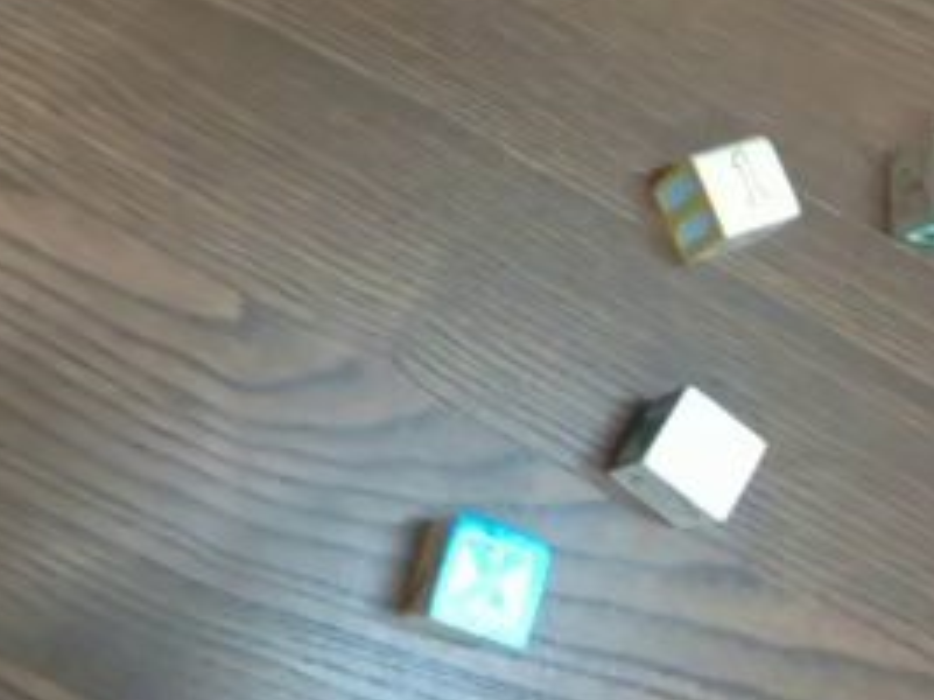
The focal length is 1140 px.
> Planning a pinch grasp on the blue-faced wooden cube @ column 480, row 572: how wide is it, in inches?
1.4 in
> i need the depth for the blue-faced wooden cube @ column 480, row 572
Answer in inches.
12.5 in
